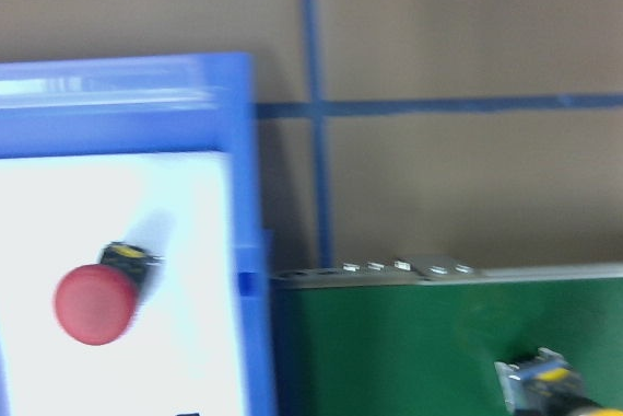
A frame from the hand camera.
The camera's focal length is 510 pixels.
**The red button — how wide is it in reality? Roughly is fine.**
Looks like 4 centimeters.

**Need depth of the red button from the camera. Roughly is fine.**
About 23 centimeters from the camera.

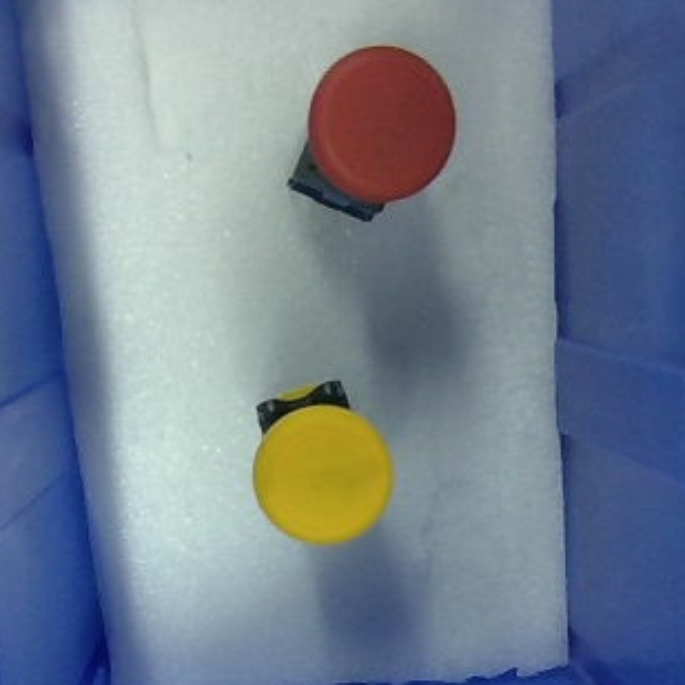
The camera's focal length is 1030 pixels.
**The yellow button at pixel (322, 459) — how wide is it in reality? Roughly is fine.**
Looks like 4 centimeters.

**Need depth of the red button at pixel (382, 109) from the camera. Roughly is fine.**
About 26 centimeters from the camera.

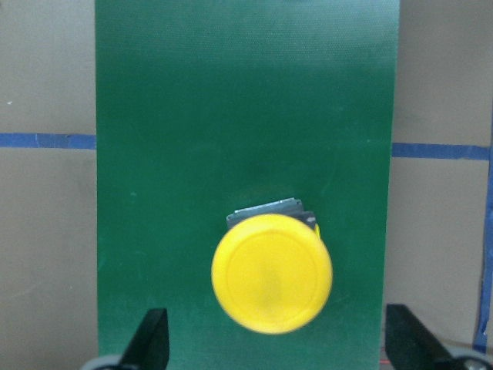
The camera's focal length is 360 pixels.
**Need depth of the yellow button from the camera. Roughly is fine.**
About 14 centimeters from the camera.

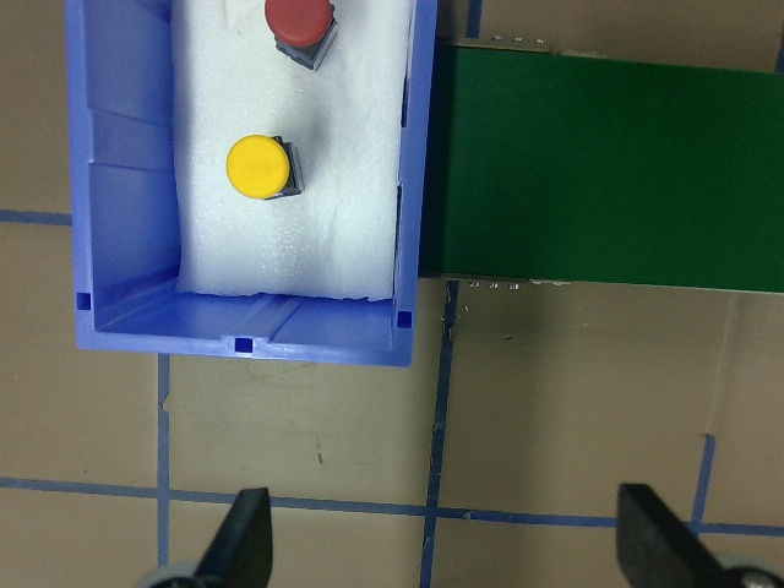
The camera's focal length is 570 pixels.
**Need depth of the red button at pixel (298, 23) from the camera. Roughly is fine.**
About 33 centimeters from the camera.

